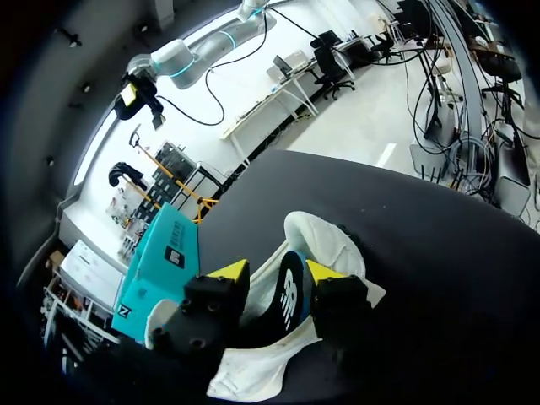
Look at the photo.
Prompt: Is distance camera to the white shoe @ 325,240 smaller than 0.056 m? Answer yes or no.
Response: No.

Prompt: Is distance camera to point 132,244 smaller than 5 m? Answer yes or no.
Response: Yes.

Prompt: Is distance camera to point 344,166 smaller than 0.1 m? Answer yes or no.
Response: No.

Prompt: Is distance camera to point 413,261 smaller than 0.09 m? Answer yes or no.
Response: No.

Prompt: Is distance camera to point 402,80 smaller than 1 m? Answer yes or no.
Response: No.

